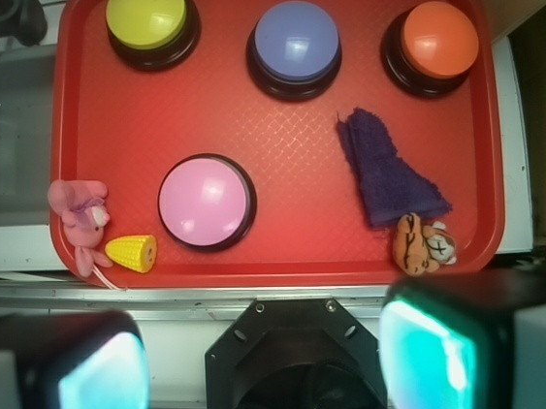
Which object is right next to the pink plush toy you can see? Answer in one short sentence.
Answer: The yellow toy corn is next to the pink plush toy.
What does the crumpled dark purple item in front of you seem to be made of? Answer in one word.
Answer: Fabric
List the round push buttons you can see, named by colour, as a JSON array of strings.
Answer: ["yellow-green button", "blue-purple button", "orange button", "pink button"]
How far apart are the purple button near <294, 43> and the pink button near <206, 200> in real space, point to point?
Answer: About 15.2 centimeters, straight-line.
Tell me by how much pixel <379, 76> is farther from the camera than the pink button near <206, 200>.
Answer: My estimate is 4.8 centimeters.
